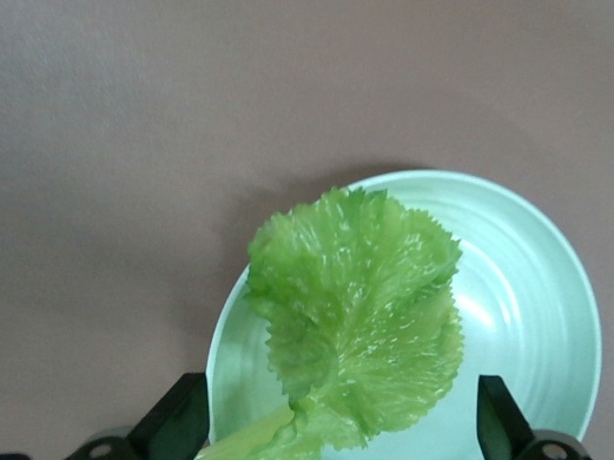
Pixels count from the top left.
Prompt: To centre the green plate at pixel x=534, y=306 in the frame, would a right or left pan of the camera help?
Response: right

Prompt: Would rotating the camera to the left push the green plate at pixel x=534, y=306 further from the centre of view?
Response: yes

